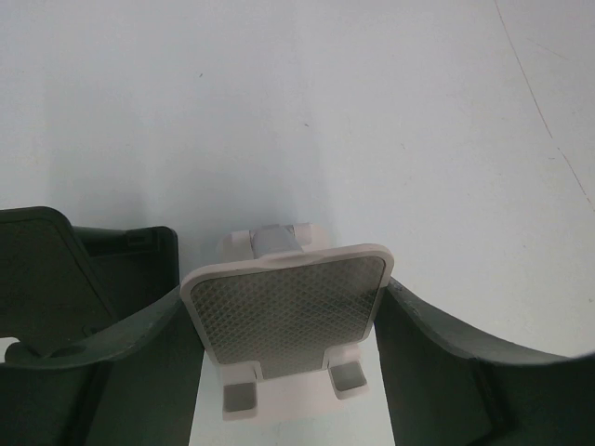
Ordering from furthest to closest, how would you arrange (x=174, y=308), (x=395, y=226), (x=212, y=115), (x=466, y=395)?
(x=212, y=115) → (x=395, y=226) → (x=174, y=308) → (x=466, y=395)

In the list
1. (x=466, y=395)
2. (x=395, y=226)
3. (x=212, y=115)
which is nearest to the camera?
(x=466, y=395)

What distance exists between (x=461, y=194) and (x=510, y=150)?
5.3 cm

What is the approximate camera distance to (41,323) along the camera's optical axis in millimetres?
169

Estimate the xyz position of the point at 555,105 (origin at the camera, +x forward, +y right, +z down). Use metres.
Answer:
(0.280, 0.199, -0.094)

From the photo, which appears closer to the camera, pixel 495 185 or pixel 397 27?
pixel 495 185

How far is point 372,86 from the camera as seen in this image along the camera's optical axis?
286 millimetres

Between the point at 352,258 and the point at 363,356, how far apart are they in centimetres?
15.6

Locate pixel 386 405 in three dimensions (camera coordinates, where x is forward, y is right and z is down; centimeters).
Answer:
(23.8, 5.6, 11.8)

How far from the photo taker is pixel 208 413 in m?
0.239

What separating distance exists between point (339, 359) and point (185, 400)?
0.250 ft

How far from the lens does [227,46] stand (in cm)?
29.6

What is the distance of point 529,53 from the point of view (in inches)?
11.41

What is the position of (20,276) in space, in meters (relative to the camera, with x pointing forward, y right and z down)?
(0.151, -0.117, 0.021)

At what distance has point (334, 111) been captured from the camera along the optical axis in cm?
28.2

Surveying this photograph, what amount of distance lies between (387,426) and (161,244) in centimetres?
19.6

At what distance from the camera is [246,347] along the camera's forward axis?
0.137 meters

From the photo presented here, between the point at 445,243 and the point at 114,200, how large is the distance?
24.6 cm

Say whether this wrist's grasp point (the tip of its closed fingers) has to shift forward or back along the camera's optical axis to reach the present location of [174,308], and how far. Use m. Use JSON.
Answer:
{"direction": "back", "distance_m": 0.047}

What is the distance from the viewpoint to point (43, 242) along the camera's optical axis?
14.2 cm

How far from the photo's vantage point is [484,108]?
0.281m

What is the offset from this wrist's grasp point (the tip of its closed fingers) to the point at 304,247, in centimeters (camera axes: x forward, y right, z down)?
(9.2, 0.4, -0.3)

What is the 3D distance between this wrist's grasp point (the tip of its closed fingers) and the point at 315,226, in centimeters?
11.0

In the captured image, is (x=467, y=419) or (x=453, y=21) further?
(x=453, y=21)

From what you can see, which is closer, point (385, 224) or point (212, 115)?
point (385, 224)

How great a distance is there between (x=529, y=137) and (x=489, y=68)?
0.065 m

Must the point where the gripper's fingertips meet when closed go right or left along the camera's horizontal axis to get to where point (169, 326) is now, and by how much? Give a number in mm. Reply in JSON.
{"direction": "left", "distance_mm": 32}
